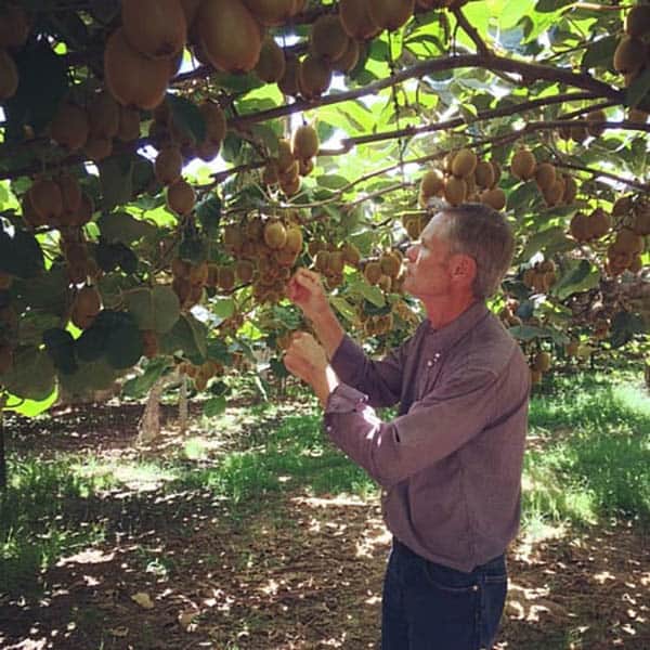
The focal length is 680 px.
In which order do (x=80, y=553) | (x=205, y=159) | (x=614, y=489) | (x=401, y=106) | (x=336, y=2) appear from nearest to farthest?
(x=336, y=2) → (x=205, y=159) → (x=401, y=106) → (x=80, y=553) → (x=614, y=489)

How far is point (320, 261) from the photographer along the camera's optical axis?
245 centimetres

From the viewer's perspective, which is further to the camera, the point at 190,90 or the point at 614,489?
the point at 614,489

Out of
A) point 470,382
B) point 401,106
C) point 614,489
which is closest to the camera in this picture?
point 470,382

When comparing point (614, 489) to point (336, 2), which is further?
point (614, 489)

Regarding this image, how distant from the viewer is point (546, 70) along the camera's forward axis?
4.10 feet

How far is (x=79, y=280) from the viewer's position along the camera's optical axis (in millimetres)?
1218

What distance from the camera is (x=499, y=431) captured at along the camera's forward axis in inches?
60.7

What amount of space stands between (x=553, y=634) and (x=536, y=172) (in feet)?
7.50

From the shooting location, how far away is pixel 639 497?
16.8 feet

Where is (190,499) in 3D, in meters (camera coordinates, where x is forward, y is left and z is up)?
(5.81, 1.15, -1.49)

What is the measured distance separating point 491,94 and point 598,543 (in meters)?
3.38

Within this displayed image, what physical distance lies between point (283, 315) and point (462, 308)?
7.39 ft

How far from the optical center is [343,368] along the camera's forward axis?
1.94 m

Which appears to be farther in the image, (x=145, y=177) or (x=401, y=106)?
(x=401, y=106)

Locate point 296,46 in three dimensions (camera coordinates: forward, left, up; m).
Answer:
(1.10, 0.05, 0.45)

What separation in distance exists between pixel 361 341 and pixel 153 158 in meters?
3.52

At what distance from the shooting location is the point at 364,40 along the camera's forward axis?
0.84 meters

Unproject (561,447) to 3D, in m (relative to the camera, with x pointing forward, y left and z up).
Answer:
(7.50, -2.60, -1.35)

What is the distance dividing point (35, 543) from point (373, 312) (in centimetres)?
297

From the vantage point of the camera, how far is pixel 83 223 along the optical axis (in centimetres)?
110

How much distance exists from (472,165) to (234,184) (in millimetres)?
724

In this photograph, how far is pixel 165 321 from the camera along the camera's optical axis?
1.30 m
